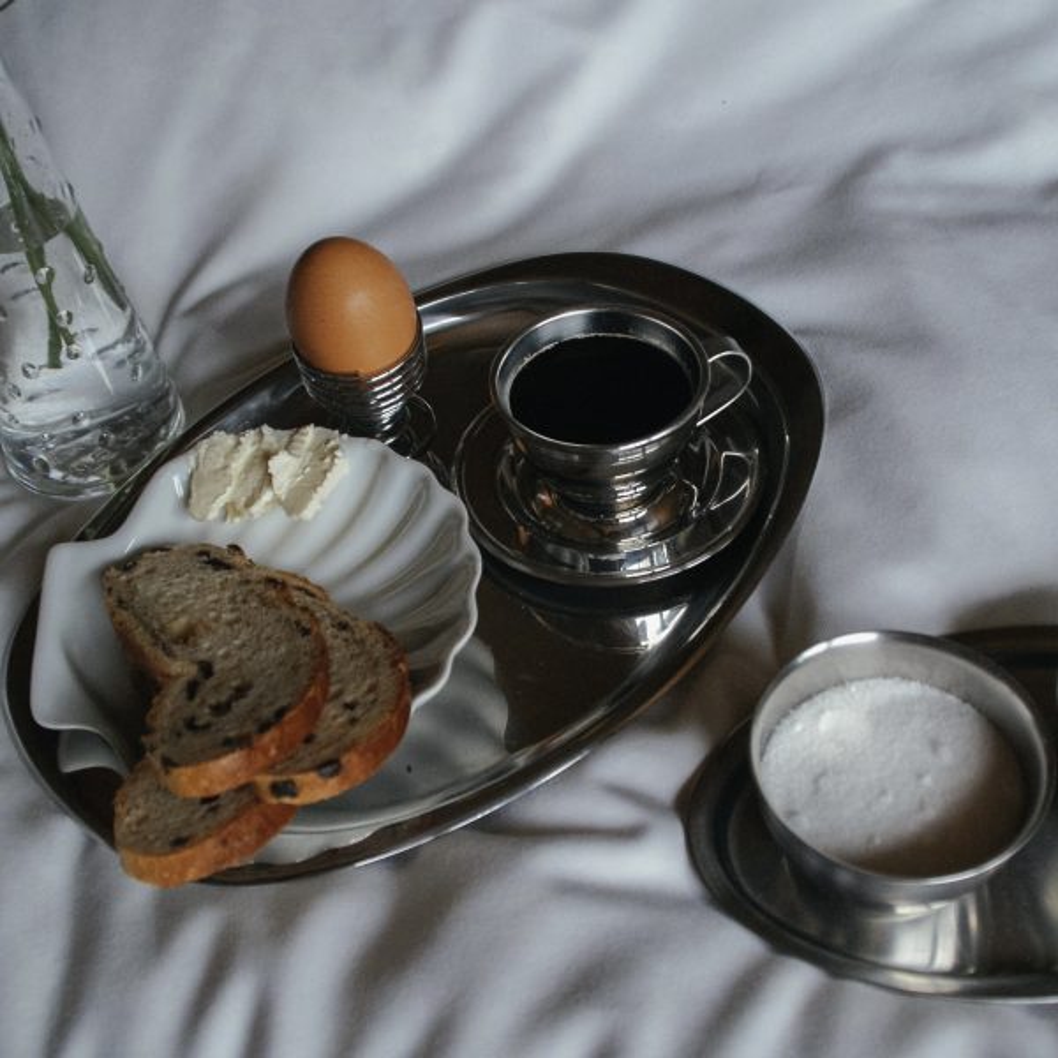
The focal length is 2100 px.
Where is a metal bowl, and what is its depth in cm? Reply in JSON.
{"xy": [933, 674], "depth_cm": 63.4}
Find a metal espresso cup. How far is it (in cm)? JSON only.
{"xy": [610, 401], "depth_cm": 71.0}
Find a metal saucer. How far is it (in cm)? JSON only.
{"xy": [621, 535], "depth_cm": 72.4}
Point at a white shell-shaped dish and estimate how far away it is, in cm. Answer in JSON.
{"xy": [337, 551], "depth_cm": 72.8}
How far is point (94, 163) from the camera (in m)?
0.895
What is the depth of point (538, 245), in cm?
87.2
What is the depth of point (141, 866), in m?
0.626
